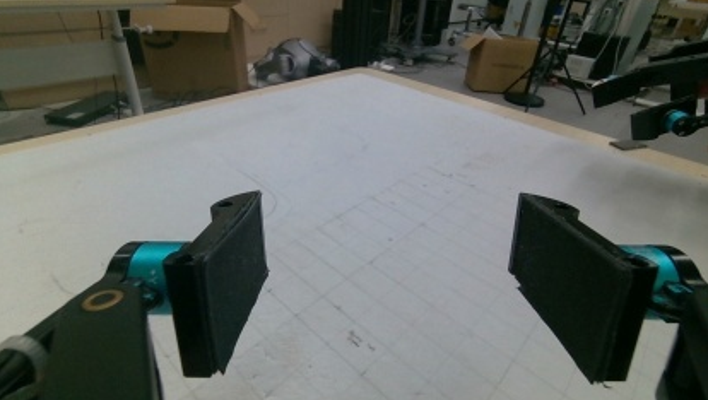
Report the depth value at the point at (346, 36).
About 278 cm
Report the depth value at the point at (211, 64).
About 214 cm
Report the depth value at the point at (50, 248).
About 23 cm
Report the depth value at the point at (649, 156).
About 44 cm
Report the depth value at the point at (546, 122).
About 50 cm
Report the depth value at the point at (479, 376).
About 17 cm
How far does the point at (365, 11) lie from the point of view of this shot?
About 268 cm
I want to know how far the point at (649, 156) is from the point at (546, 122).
About 12 cm
